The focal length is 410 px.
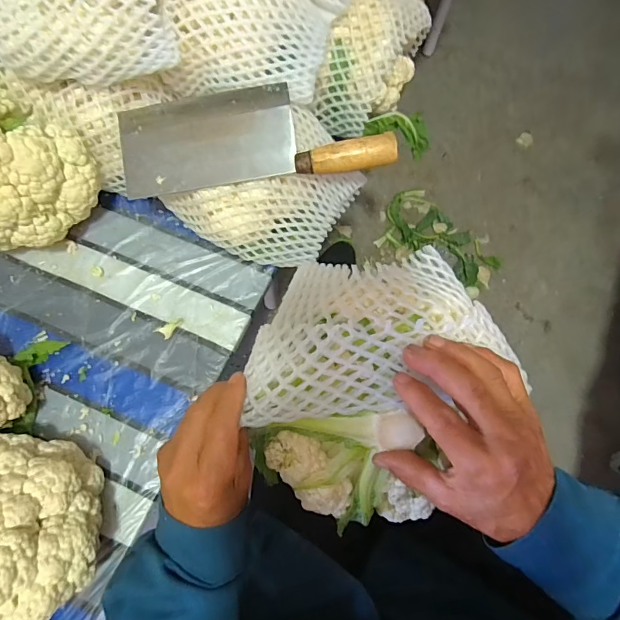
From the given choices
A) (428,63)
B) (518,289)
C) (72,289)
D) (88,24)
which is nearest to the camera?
(88,24)

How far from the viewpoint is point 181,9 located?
41.7cm

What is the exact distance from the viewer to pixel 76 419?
439mm

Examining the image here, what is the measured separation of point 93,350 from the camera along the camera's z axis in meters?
0.468

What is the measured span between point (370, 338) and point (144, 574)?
234 mm

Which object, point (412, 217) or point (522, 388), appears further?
point (412, 217)

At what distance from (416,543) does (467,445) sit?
8.27 inches

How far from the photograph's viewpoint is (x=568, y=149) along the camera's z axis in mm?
1178

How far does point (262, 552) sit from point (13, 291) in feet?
1.355

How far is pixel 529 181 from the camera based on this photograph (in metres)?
1.113

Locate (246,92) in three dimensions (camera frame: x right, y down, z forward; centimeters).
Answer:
(-6.8, -22.9, 44.2)

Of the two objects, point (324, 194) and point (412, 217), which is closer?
point (324, 194)

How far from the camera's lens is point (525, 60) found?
1293 millimetres

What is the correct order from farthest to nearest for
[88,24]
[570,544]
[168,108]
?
[168,108] > [88,24] > [570,544]

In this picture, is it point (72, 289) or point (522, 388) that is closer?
point (522, 388)

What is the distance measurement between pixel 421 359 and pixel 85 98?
17.30 inches

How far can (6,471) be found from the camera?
33.9 cm

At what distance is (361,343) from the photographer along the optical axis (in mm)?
304

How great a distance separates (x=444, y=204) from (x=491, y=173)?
161 millimetres

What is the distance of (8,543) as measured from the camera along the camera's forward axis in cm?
29.5

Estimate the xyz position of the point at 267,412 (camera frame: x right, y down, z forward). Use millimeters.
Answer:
(-32, 76, 302)

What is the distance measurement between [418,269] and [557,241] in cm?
88.9

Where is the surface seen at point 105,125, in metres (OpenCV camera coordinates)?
(-0.225, -0.202, 0.455)
